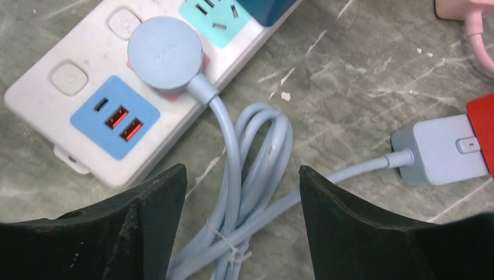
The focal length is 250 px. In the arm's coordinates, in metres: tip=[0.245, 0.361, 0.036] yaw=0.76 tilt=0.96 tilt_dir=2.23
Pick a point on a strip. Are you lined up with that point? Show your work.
Strip: pixel (29, 96)
Going straight down, the gripper lands at: (241, 170)
Offset right in the image ≈ -0.110 m
Offset up in the image ≈ 0.038 m
Image right, in the arm's axes = (cos(yaw), sin(yaw)) = (cos(0.76), sin(0.76)) = (0.725, 0.689)
Image up, in the arm's axes = (-sin(yaw), cos(yaw)) = (-0.689, 0.725)
Move = offset right × image right + offset up × image up = -0.110 × (0.725, 0.689) + 0.038 × (-0.689, 0.725) = (-0.106, -0.048) m
New position = tip + move = (0.245, 0.361) + (-0.106, -0.048) = (0.139, 0.313) m
Distance to move = √((-0.106)² + (-0.048)²) = 0.116 m
Lined up (within 0.02 m)? 0.116 ≥ 0.02, so no
